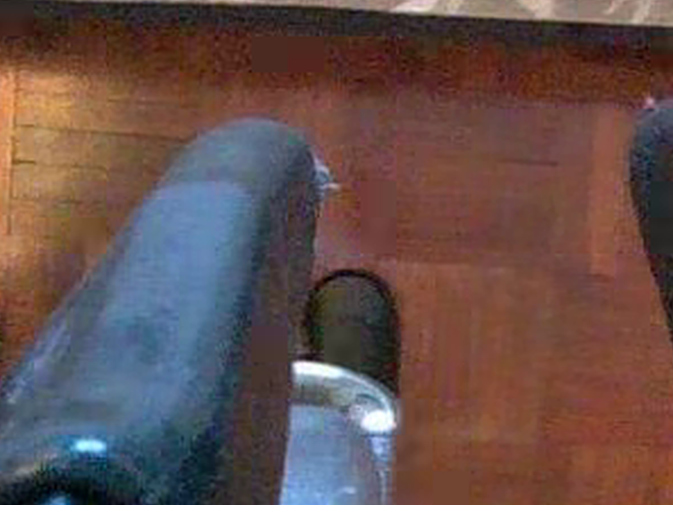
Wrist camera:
Query: What's the depth of the parquet floor @ (x=492, y=266) in this frame?
Result: 667 mm, roughly.
Query: Tell me the distance between the camera and the spot at pixel (x=547, y=474).
Result: The camera is 683 mm from the spot at pixel (x=547, y=474).
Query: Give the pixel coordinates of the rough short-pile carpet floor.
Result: I can't spot any rough short-pile carpet floor.
Query: Any idea how far the spot at pixel (x=248, y=252) is from the spot at pixel (x=268, y=157)?
Result: Estimated: 17 mm.
